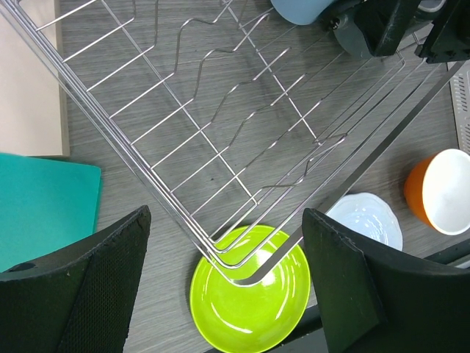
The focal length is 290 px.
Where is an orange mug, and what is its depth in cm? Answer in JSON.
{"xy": [438, 183], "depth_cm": 41.5}
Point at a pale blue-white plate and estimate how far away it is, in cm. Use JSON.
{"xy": [363, 212], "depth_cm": 38.8}
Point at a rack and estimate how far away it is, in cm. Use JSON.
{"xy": [255, 198], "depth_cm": 35.3}
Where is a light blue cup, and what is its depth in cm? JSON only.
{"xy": [301, 12], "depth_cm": 31.0}
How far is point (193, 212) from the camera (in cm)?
32.8
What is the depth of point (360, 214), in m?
0.39
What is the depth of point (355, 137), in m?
0.40
